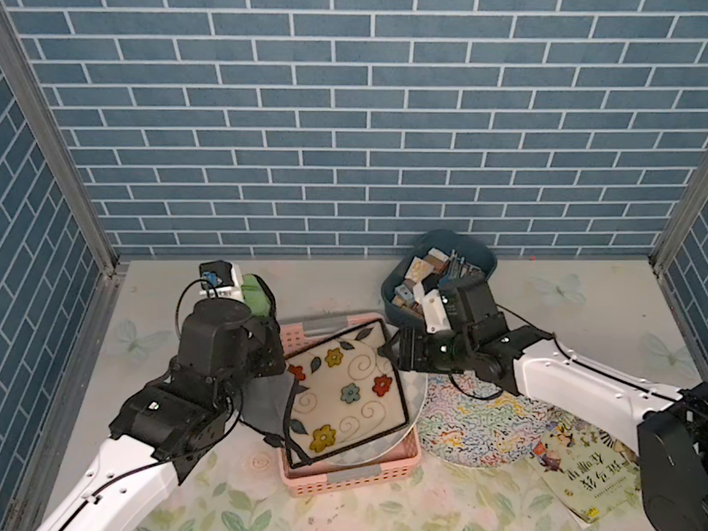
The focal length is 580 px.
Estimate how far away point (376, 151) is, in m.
1.066
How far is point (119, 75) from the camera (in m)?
0.957
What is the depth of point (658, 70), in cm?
95.2
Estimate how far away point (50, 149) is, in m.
1.036
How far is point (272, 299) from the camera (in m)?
0.805
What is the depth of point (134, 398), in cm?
55.7
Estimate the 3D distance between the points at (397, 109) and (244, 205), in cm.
36.5
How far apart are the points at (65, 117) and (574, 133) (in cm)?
89.7
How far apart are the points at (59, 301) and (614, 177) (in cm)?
107.6
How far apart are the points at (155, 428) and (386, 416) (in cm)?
45.0
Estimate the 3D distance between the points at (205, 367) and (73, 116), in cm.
69.9
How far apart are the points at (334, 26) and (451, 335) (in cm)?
50.7
